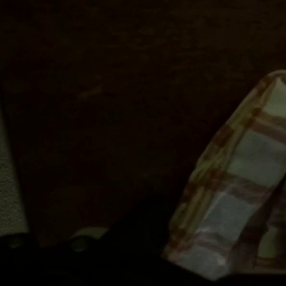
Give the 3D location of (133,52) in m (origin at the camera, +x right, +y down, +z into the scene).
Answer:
(-0.003, -0.031, 0.123)

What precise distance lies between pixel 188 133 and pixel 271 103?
0.118 feet

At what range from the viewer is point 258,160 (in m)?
0.138

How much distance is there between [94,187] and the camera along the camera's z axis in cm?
13.4

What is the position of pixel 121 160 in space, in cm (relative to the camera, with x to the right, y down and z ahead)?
(-0.8, 0.7, 13.5)

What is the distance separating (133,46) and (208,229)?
7.6cm

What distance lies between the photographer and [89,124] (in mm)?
125

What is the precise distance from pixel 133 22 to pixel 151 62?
15 mm

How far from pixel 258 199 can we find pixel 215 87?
0.165 feet

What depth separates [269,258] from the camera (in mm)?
157

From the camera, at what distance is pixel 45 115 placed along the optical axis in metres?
0.118

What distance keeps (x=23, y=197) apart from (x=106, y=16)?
0.066 m

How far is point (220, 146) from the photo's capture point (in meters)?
0.140

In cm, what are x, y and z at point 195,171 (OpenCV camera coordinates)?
(2.2, 1.2, 14.4)

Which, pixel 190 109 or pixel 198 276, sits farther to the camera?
pixel 190 109

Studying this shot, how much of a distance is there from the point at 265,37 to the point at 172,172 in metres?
0.068

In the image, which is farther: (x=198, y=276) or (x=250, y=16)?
(x=250, y=16)

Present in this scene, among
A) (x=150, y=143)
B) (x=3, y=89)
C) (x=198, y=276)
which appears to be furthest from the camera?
(x=150, y=143)

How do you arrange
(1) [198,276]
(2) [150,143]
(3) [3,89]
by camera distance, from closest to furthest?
(1) [198,276] → (3) [3,89] → (2) [150,143]

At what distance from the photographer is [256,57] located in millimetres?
145

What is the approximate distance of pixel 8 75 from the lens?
0.358 feet

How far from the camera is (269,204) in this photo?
15.3 cm
